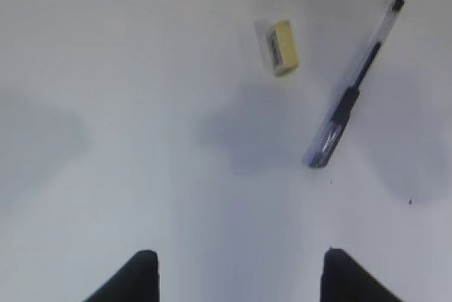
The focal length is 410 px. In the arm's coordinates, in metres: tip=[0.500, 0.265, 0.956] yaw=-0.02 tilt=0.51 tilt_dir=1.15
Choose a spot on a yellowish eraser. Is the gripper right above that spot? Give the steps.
Yellowish eraser: at (280, 42)
Where the gripper would land: (184, 239)
Offset right in the image ≈ 0.062 m
Offset up in the image ≈ 0.138 m
Image right, in the arm's axes = (cos(yaw), sin(yaw)) = (cos(-0.02), sin(-0.02)) = (1.000, -0.020)
Image up, in the arm's axes = (-sin(yaw), cos(yaw)) = (0.020, 1.000)
Move = offset right * image right + offset up * image up = 0.062 * (1.000, -0.020) + 0.138 * (0.020, 1.000) = (0.065, 0.137) m
New position = tip + move = (0.500, 0.265) + (0.065, 0.137) = (0.565, 0.402) m
Length of the move = sqrt(0.065^2 + 0.137^2) = 0.152 m
Lined up (within 0.02 m)? 0.152 >= 0.02, so no
